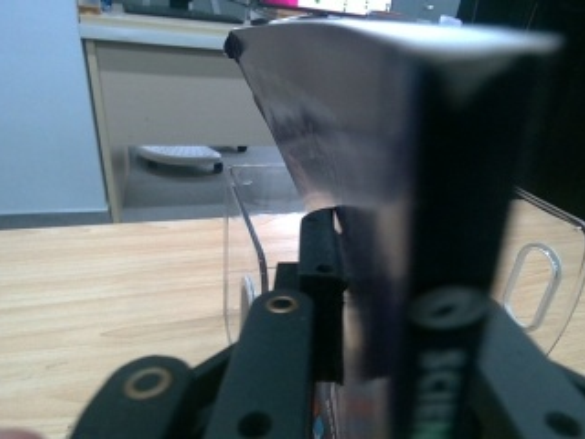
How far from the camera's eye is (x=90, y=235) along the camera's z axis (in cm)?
45.6

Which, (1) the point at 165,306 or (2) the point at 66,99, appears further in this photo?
(2) the point at 66,99

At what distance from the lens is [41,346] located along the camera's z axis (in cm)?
32.0

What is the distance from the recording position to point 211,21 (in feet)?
5.118

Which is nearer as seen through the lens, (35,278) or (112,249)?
(35,278)

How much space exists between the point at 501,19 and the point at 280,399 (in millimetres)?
1706

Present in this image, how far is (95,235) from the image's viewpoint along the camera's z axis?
0.457 meters

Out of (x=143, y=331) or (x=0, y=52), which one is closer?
(x=143, y=331)

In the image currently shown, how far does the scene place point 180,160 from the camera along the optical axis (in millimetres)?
1969

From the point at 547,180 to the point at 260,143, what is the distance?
3.797 feet

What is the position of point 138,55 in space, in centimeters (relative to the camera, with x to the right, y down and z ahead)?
(-50.8, -54.0, 132.9)

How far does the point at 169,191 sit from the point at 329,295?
73.26 inches

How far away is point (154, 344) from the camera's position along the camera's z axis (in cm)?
33.0

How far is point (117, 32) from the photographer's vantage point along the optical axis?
1.257 metres

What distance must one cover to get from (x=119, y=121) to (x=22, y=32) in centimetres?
35.7

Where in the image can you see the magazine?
(436,275)

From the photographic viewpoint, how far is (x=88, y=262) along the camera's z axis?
1.358ft

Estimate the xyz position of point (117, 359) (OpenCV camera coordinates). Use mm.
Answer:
(-136, 109, 316)
